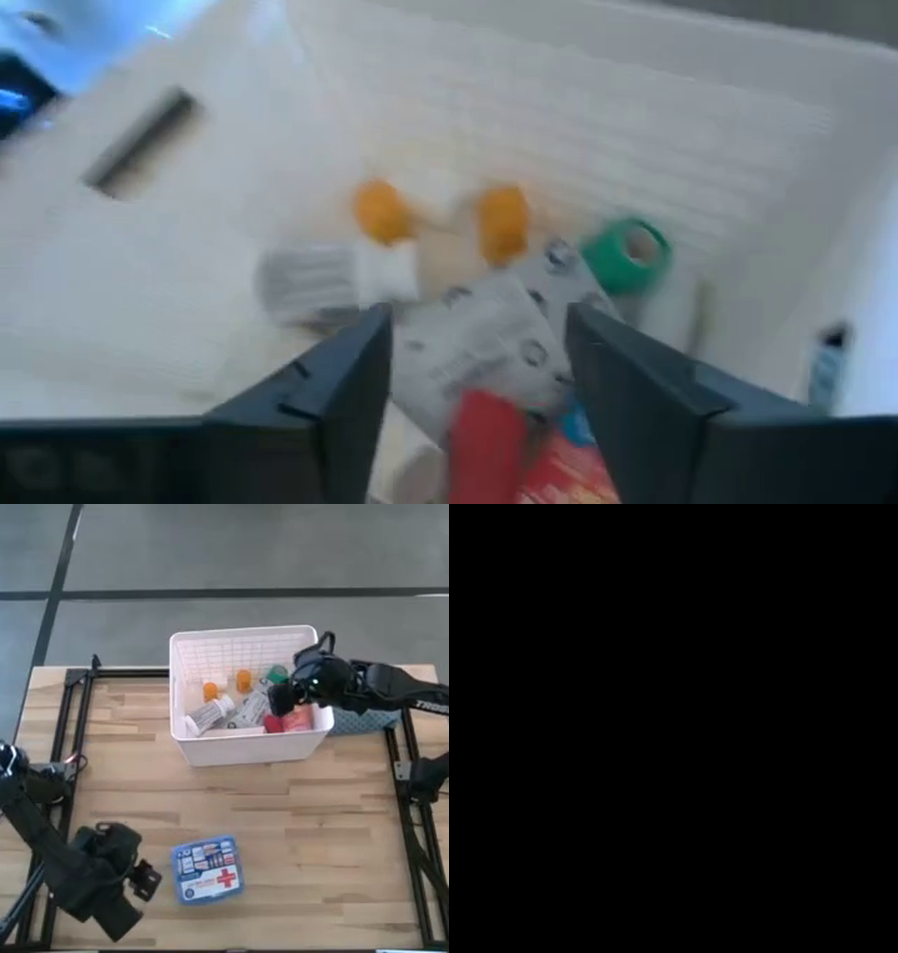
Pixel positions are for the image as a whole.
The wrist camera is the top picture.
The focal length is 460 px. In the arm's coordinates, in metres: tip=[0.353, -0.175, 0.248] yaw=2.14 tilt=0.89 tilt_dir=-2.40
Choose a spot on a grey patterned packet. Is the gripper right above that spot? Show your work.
Grey patterned packet: at (485, 343)
Going straight down, the gripper lands at: (532, 441)
Gap right in the image: about -0.026 m
Gap up in the image: about 0.060 m
Image right, in the arm's axes = (cos(yaw), sin(yaw)) = (cos(2.14), sin(2.14)) = (-0.539, 0.842)
Image up, in the arm's axes = (-sin(yaw), cos(yaw)) = (-0.842, -0.539)
Move = gap right * image right + gap up * image up = -0.026 * (-0.539, 0.842) + 0.060 * (-0.842, -0.539) = (-0.037, -0.054) m
New position = tip + move = (0.353, -0.175) + (-0.037, -0.054) = (0.316, -0.229) m
Distance to move = sqrt((-0.037)^2 + (-0.054)^2) = 0.065 m
Lined up (within 0.02 m)? 0.065 >= 0.02, so no
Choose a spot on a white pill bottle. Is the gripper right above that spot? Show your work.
White pill bottle: at (330, 278)
Going straight down, the gripper lands at: (532, 441)
Gap right in the image: about -0.126 m
Gap up in the image: about 0.101 m
Image right, in the arm's axes = (cos(yaw), sin(yaw)) = (cos(2.14), sin(2.14)) = (-0.539, 0.842)
Image up, in the arm's axes = (-sin(yaw), cos(yaw)) = (-0.842, -0.539)
Move = gap right * image right + gap up * image up = -0.126 * (-0.539, 0.842) + 0.101 * (-0.842, -0.539) = (-0.017, -0.161) m
New position = tip + move = (0.353, -0.175) + (-0.017, -0.161) = (0.336, -0.336) m
Distance to move = sqrt((-0.017)^2 + (-0.161)^2) = 0.162 m
Lined up (within 0.02 m)? 0.162 >= 0.02, so no
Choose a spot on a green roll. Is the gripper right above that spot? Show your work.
Green roll: at (628, 252)
Going straight down, the gripper lands at: (532, 441)
Gap right in the image: about 0.077 m
Gap up in the image: about 0.117 m
Image right, in the arm's axes = (cos(yaw), sin(yaw)) = (cos(2.14), sin(2.14)) = (-0.539, 0.842)
Image up, in the arm's axes = (-sin(yaw), cos(yaw)) = (-0.842, -0.539)
Move = gap right * image right + gap up * image up = 0.077 * (-0.539, 0.842) + 0.117 * (-0.842, -0.539) = (-0.140, 0.002) m
New position = tip + move = (0.353, -0.175) + (-0.140, 0.002) = (0.213, -0.173) m
Distance to move = sqrt((-0.140)^2 + 0.002^2) = 0.140 m
Lined up (within 0.02 m)? 0.140 >= 0.02, so no
